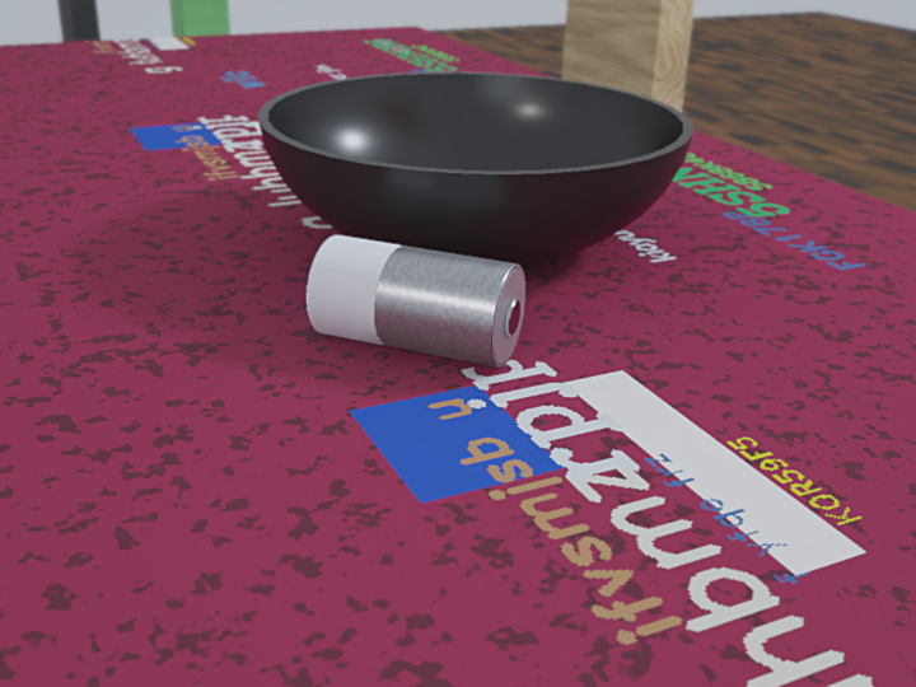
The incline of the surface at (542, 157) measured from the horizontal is 43°.
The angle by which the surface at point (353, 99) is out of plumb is 12°.
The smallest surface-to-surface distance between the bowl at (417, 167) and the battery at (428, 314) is 1.2 centimeters.
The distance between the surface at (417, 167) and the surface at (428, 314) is 4.5 centimeters.
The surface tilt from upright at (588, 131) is 27°.
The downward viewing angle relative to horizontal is 25°.
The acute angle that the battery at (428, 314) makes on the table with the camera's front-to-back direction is 69°.
